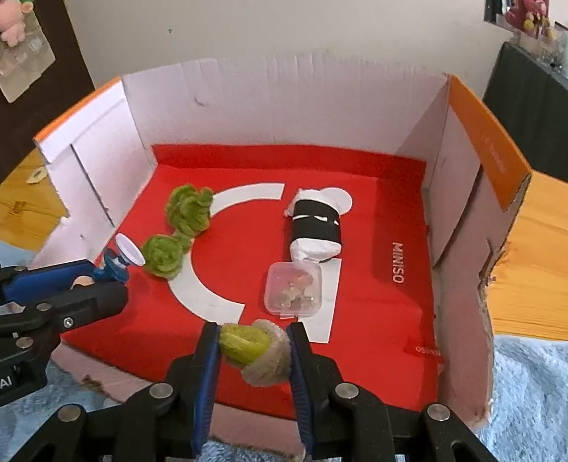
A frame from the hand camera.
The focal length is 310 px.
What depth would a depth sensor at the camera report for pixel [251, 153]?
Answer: about 26.6 centimetres
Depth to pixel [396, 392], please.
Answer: about 13.5 centimetres
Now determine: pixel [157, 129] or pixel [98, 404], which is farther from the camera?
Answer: pixel [157, 129]
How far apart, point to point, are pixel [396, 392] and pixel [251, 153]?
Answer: about 21.8 centimetres
